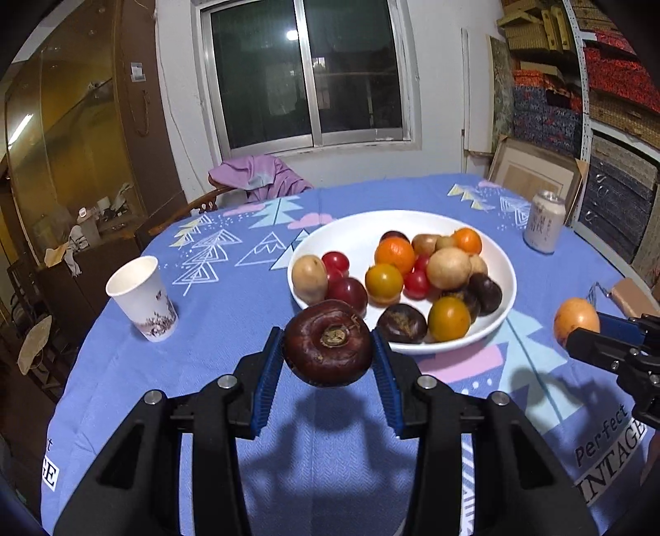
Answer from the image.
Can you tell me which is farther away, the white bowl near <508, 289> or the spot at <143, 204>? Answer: the spot at <143, 204>
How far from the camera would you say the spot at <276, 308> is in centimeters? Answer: about 27.5 cm
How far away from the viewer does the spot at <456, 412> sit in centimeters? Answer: about 5.9 cm
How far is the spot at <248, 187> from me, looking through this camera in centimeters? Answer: about 101.8 cm
